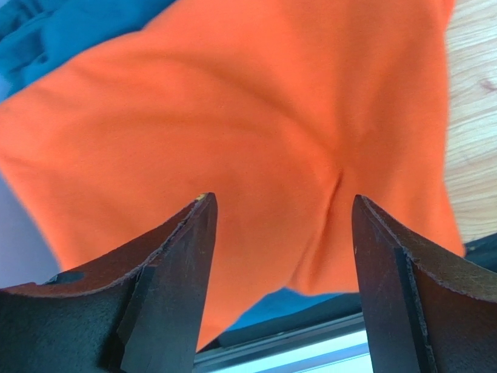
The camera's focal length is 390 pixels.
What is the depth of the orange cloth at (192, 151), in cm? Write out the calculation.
Actual size ≈ 22.3 cm
Endpoints: (28, 210), (445, 61)
Size in the image = sqrt((445 - 28)^2 + (210 - 61)^2) = 443 px
Depth = focal length * actual size / size in the image = 390 * 22.3 / 443 = 19.6 cm
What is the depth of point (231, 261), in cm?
20.8
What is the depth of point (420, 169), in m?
0.19
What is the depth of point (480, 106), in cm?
22.8
